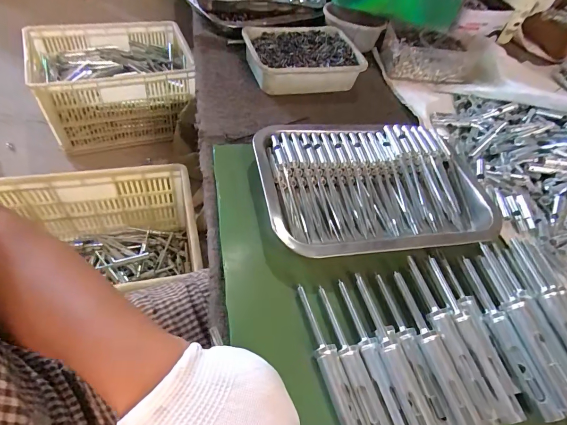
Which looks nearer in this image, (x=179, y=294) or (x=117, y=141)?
(x=179, y=294)

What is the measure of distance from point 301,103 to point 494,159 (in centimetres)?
28.1

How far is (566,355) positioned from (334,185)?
0.271m

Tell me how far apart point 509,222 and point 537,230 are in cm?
3.2

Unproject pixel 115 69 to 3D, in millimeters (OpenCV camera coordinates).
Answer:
(-526, -444, 1077)

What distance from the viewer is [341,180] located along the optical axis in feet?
1.367

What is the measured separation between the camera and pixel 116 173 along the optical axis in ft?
2.539

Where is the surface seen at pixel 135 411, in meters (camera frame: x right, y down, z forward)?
(-0.084, 0.113, 0.184)

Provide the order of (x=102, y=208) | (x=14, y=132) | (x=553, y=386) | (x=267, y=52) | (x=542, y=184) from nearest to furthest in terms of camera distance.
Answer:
(x=553, y=386)
(x=542, y=184)
(x=267, y=52)
(x=102, y=208)
(x=14, y=132)

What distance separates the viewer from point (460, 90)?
56.3cm

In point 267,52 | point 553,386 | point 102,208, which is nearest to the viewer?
point 553,386

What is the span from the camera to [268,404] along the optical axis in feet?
0.657

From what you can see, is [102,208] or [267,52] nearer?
[267,52]

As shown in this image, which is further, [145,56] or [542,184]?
[145,56]

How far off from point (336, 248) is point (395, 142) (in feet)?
0.614

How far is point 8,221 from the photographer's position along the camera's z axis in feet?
0.904

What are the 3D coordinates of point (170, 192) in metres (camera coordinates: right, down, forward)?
(-0.289, -0.049, 0.861)

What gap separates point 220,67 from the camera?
1.864 feet

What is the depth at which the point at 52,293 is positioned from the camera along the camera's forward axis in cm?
24.0

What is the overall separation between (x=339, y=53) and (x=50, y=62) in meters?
0.952

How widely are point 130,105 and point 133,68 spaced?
6.52 inches

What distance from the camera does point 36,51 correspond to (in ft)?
3.410

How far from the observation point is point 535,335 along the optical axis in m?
0.285
